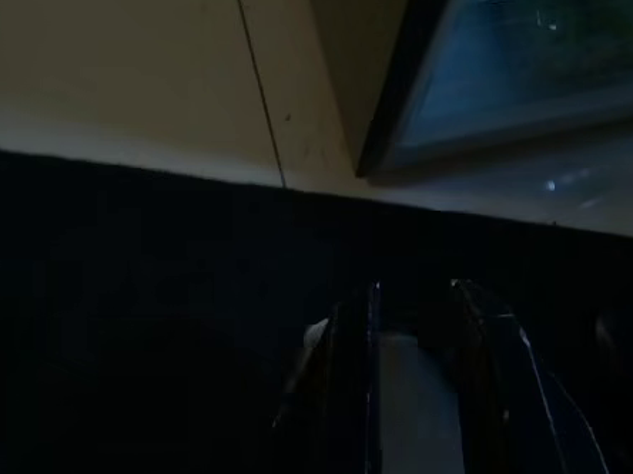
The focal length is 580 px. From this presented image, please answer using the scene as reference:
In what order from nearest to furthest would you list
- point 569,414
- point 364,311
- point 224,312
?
point 569,414 → point 364,311 → point 224,312

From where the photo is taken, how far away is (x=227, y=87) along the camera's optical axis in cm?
67.6

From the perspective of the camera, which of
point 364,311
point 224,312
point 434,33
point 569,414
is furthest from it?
point 224,312

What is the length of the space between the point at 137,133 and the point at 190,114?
61 mm

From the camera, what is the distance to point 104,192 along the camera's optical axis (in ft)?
2.096

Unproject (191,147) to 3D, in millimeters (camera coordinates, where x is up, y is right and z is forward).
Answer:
(100, -136, 655)

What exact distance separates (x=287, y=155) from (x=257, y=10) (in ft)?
0.631

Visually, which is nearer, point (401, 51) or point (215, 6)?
point (401, 51)

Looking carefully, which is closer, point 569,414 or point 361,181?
point 569,414

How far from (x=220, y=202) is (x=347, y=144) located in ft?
0.504

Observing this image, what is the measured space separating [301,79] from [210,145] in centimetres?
13.3

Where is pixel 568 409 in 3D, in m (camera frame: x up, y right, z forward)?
(-0.022, 0.033, 0.072)

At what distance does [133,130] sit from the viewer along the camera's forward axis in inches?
26.00

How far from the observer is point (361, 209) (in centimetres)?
64.0

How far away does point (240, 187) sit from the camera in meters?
0.645

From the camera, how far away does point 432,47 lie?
0.358 meters

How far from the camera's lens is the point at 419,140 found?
1.818 feet

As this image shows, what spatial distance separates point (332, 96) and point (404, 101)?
0.241m

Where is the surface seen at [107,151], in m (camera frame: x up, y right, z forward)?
(0.094, -0.226, 0.653)

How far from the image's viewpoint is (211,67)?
2.237 ft

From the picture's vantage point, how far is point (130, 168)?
0.647m

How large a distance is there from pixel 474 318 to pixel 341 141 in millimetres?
584
